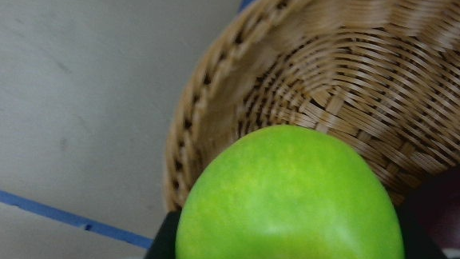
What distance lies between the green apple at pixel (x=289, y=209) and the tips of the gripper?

Approximately 3.3 cm.

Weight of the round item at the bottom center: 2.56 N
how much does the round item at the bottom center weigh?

2.56 N

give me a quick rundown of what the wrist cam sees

A shiny green apple-like object fills the lower middle of the view, in front of a tan wicker basket. A dark reddish object is partly visible at the right edge. The grey surface on the left has a blue line across it.

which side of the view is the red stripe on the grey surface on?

Left, but the stripe is blue, not red.

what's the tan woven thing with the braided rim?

It's a wicker basket.

